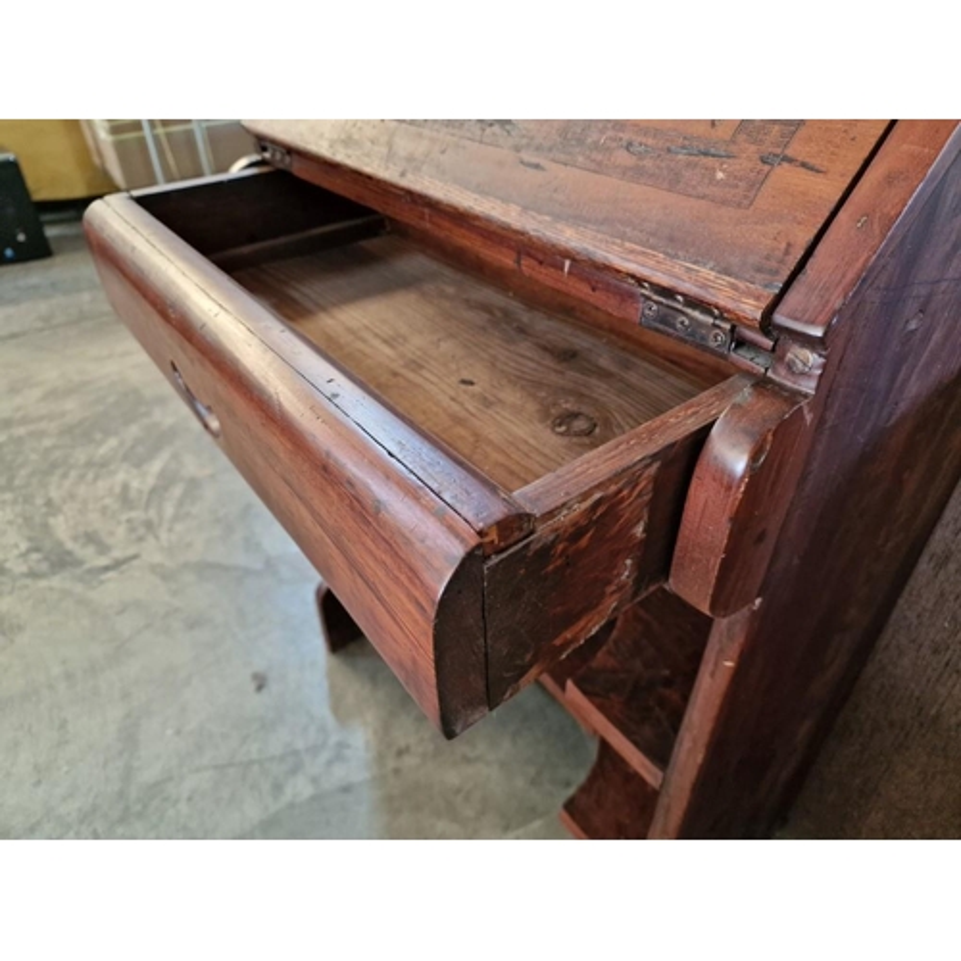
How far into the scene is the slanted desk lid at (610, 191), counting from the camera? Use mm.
946
